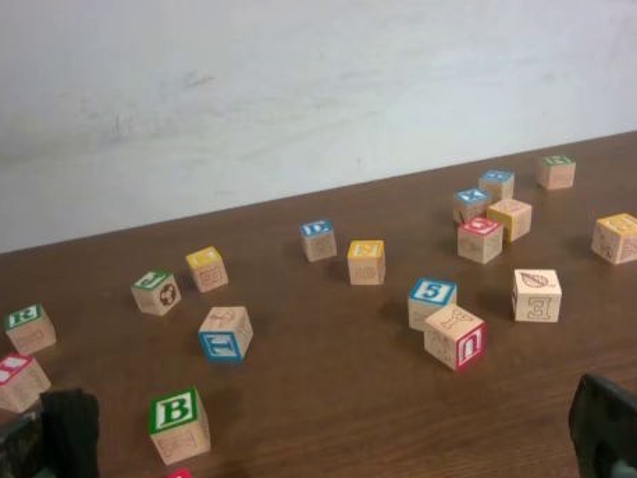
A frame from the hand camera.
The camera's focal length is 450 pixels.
What lateral offset do the fingertips have to make up to be aligned with the blue-sided cube near <433, 293> (centimeters)? No need to be exact. Write numbers in words.
Answer: right: nine centimetres
Would the gripper have to move left or right to meet the yellow-faced wooden cube near <367, 249>?
Answer: right
How far in front of the end effector tip, along its axis, is the blue-sided cube near <433, 293> (centimeters)? No need to be exact. Write numbers in words.
Answer: twenty-three centimetres
Give me the range from the camera to the yellow-faced wooden cube near <367, 249>. I need it in centimeters. No need to be exact. Write numbers in words.
Answer: forty-two centimetres
